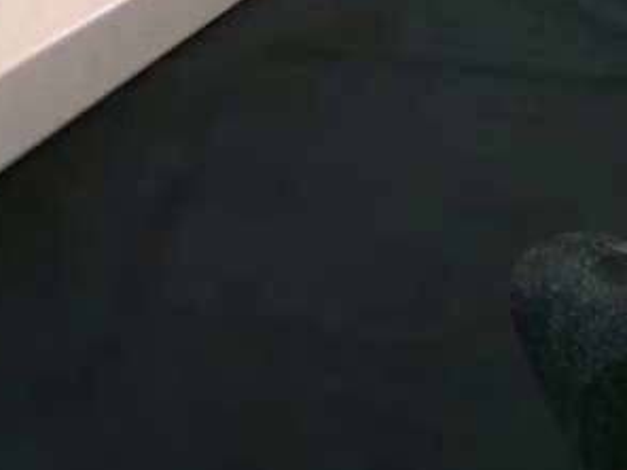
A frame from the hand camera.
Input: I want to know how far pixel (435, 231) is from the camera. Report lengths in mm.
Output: roughly 297 mm
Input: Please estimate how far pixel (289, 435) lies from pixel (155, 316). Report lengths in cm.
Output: roughly 5.4 cm
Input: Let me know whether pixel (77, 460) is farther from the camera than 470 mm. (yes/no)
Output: no
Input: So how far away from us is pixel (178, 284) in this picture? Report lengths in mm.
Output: roughly 258 mm
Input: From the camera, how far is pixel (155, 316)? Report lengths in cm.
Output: roughly 24.6 cm
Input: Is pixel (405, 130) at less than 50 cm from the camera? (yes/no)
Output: yes
